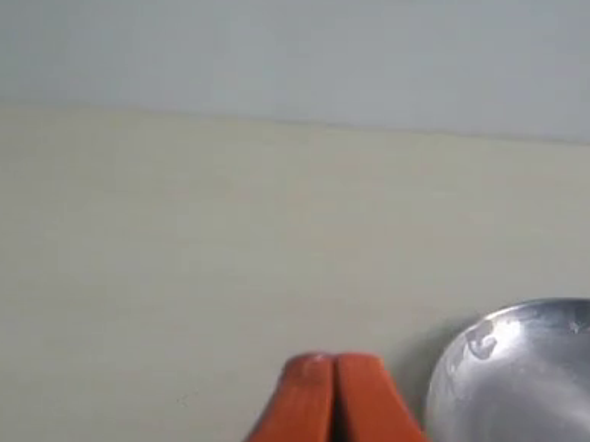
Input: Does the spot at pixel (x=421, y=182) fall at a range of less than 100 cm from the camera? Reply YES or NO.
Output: YES
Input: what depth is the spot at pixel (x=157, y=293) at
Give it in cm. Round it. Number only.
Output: 44
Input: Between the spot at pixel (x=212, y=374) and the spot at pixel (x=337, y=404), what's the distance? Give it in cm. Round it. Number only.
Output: 30
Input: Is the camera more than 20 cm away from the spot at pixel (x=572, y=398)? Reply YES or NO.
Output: YES
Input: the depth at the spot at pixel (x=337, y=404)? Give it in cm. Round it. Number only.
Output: 10
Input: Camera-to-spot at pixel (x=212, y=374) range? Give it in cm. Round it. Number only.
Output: 39
